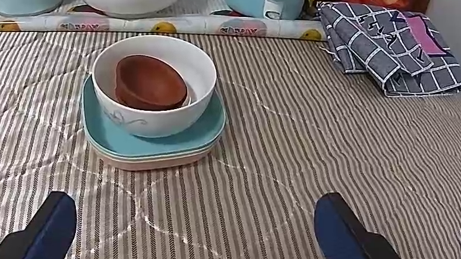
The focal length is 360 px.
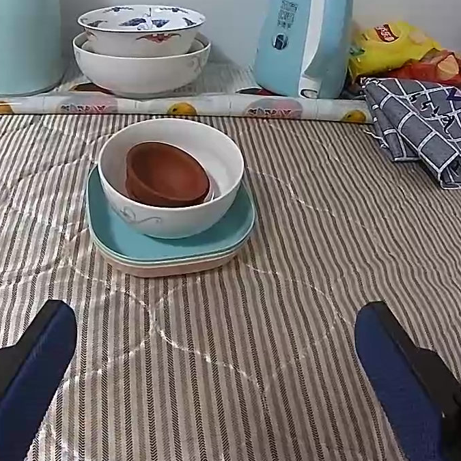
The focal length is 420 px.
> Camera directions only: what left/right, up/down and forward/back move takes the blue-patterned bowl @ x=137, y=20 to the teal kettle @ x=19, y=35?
Left by 5.5 inches, down by 2.4 inches, back by 4.9 inches.
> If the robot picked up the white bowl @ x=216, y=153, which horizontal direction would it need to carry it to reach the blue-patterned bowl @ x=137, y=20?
Left.
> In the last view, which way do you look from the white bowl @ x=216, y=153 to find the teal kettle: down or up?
Up.
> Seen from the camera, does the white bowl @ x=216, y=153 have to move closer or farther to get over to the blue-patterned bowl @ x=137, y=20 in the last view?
Farther.
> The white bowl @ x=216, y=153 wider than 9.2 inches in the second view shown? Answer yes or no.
No.
